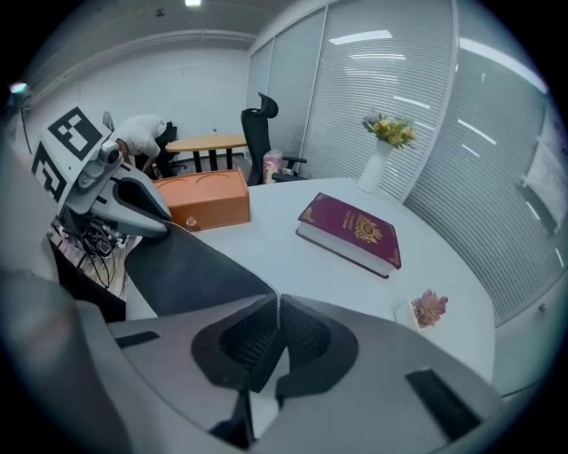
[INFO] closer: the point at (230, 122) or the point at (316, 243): point at (316, 243)
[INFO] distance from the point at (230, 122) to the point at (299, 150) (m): 2.10
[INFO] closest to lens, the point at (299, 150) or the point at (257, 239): point at (257, 239)
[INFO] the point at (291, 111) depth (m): 1.24
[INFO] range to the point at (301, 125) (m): 1.20
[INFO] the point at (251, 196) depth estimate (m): 0.38
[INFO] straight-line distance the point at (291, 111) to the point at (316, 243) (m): 1.68
